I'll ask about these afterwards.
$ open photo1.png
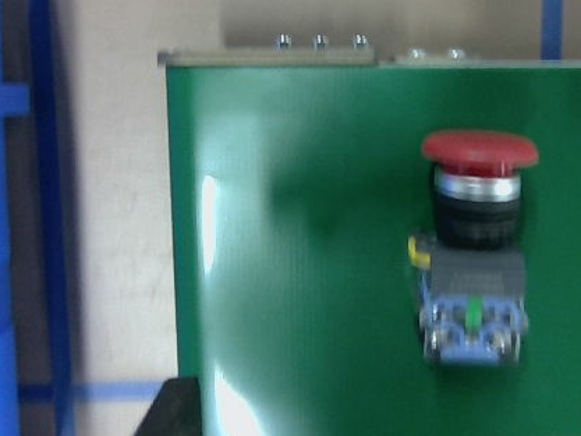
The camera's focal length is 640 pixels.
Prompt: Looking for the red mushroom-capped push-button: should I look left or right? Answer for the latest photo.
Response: right

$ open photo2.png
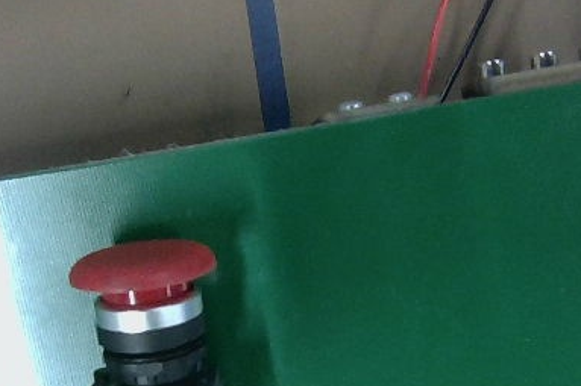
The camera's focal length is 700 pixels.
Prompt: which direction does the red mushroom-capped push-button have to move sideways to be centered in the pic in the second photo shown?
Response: right

